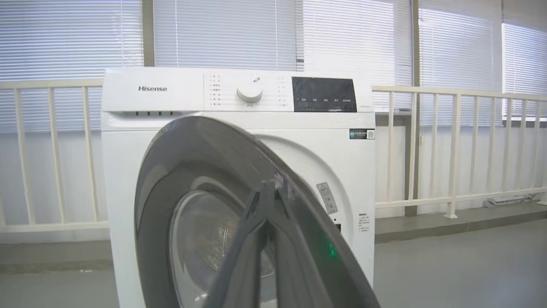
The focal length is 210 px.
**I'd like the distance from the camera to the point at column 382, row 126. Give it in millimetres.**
Looks like 1451 mm.

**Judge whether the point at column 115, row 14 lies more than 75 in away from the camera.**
no

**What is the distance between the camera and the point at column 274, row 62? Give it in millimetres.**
Approximately 1313 mm.

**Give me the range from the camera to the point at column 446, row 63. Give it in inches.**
Roughly 57.0 in.

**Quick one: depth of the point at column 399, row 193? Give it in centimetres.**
Around 152.2 cm.

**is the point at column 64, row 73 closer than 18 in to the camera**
no

